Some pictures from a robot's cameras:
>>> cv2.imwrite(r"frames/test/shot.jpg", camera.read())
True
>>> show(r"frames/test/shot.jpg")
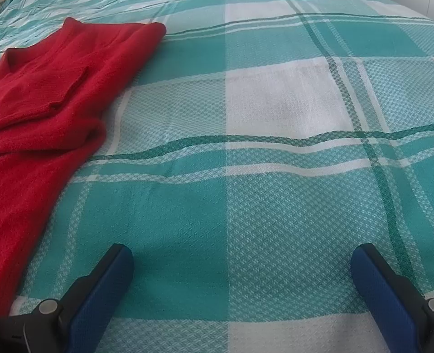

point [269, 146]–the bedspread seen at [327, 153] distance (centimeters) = 3.0
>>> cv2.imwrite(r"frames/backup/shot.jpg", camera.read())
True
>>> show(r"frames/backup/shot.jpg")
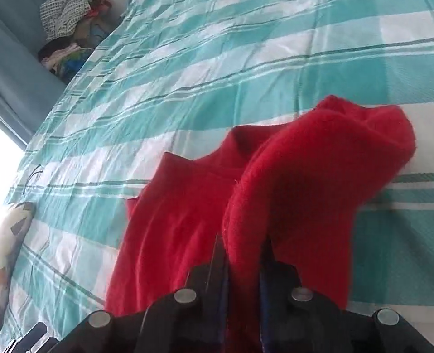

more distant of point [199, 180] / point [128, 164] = point [128, 164]
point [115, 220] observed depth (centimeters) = 37.0
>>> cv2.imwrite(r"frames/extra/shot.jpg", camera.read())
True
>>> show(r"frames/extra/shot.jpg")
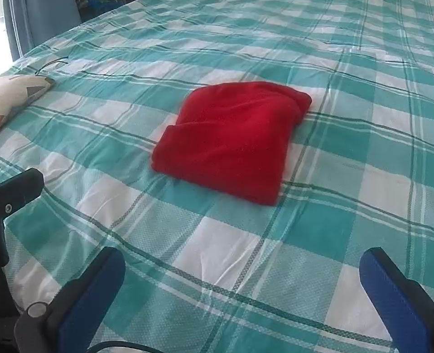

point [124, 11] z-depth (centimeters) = 114.6
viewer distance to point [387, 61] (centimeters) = 59.7
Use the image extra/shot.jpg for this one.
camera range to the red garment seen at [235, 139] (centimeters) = 38.1
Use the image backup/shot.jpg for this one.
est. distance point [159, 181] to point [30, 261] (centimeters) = 45.2
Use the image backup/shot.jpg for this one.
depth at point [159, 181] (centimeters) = 31.9
